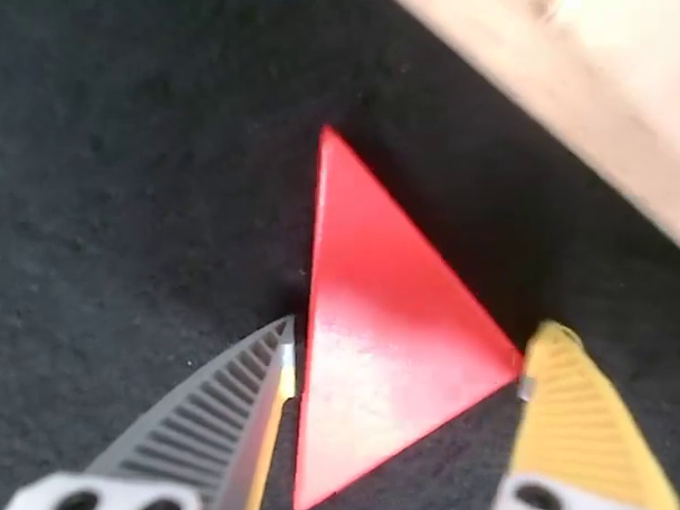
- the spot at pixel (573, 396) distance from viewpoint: 9.8 cm.
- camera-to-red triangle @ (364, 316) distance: 10.9 cm.
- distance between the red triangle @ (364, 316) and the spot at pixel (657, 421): 7.9 cm.
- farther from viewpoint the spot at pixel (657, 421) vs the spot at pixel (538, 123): The spot at pixel (657, 421).
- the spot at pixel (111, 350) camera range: 11.0 cm.
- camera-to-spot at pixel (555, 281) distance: 11.2 cm.
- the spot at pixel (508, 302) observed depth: 11.4 cm.
